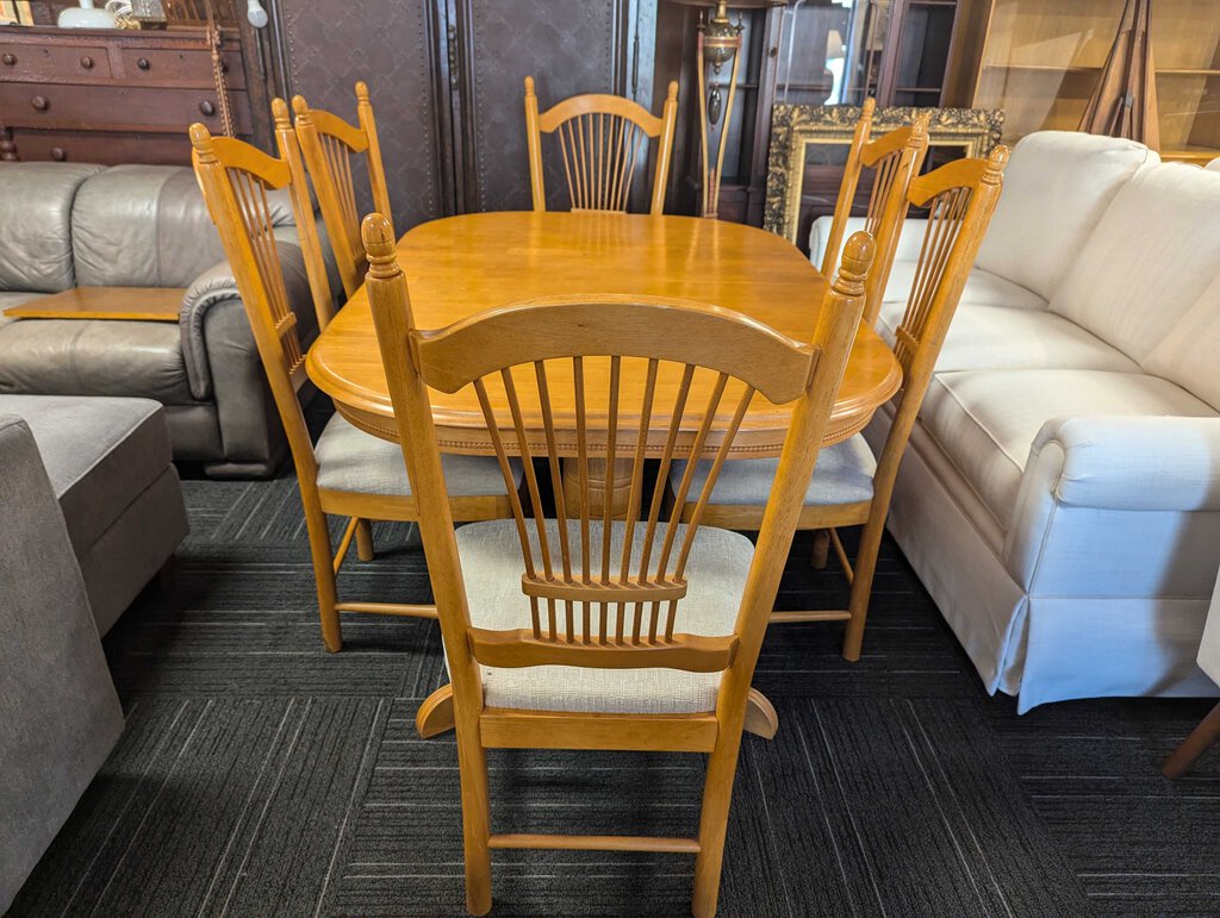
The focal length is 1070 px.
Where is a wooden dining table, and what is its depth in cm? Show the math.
Pixel: (595, 266)
Edge pixels: (336, 314), (867, 329)
Size in pixels = √((867 - 336)² + (329 - 314)²) = 531 px
Actual size ≈ 104.1 cm
Depth = focal length · actual size / size in pixels = 1070 · 104.1 / 531 = 209.8 cm
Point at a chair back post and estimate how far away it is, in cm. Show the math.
Pixel: (435, 541)
Edge pixels: (375, 213), (489, 906)
Size in pixels = √((489 - 375)² + (906 - 213)²) = 702 px
Actual size ≈ 84.6 cm
Depth = focal length · actual size / size in pixels = 1070 · 84.6 / 702 = 128.9 cm
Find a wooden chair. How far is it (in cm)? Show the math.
Pixel: (278, 343)
Edge pixels: (205, 129), (410, 611)
Size in pixels = √((410 - 205)² + (611 - 129)²) = 524 px
Actual size ≈ 93.6 cm
Depth = focal length · actual size / size in pixels = 1070 · 93.6 / 524 = 191.1 cm
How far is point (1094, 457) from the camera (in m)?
1.763
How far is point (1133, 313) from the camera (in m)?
2.473
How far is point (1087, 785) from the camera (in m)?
1.874
